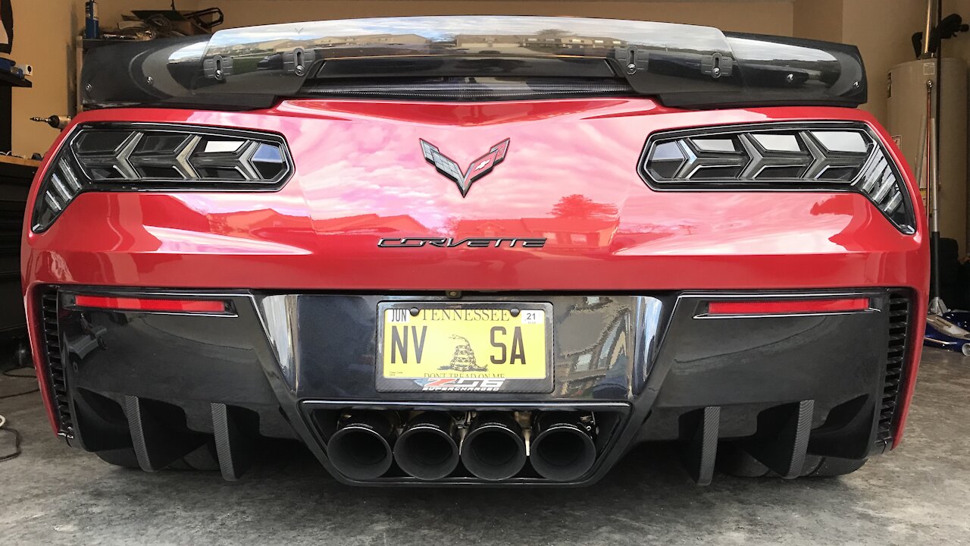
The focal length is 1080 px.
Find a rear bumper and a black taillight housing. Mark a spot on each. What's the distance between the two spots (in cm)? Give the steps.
Rear bumper: pixel (591, 374), depth ~ 206.2 cm
Black taillight housing: pixel (781, 162), depth ~ 211.8 cm
Difference in the image plane ~ 55.7 cm
Depth difference = 211.8 - 206.2 = 5.6 cm
Straight-line distance = sqrt(difference in the image plane**2 + depth difference**2) = sqrt(55.7**2 + 5.6**2) = 56.0 cm
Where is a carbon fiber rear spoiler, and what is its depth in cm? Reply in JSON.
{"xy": [477, 56], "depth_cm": 213.2}
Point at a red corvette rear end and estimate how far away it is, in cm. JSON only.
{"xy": [477, 255], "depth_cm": 201.5}
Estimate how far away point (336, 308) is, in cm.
206.6
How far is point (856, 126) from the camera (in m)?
2.17
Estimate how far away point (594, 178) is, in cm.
207.5
